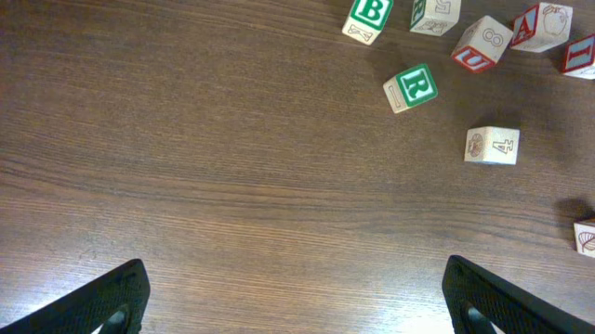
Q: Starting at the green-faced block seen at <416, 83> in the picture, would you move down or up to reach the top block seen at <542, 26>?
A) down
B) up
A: B
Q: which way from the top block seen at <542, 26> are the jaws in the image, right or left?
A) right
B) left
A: B
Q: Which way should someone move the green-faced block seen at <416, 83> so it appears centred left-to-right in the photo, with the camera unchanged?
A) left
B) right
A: A
